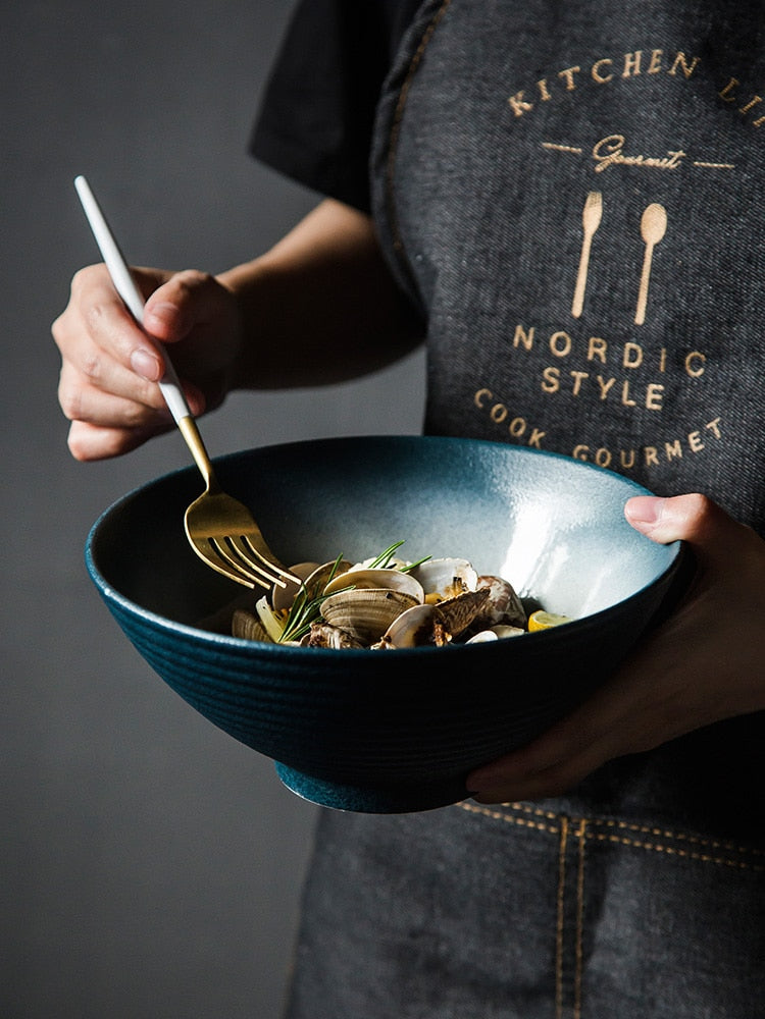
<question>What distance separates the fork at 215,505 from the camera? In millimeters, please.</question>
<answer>609 millimeters</answer>
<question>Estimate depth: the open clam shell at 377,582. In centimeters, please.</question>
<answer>58.2 centimeters</answer>
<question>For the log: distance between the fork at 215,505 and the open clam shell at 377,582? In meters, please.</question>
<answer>0.077 meters</answer>
